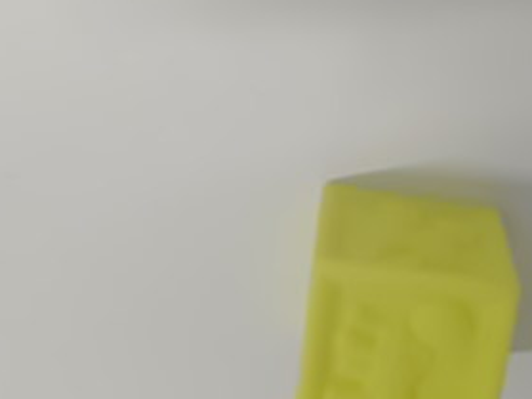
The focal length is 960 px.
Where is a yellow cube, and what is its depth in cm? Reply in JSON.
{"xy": [414, 291], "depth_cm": 24.7}
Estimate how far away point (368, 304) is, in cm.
24.7
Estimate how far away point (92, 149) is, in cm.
29.3
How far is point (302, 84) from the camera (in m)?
0.286
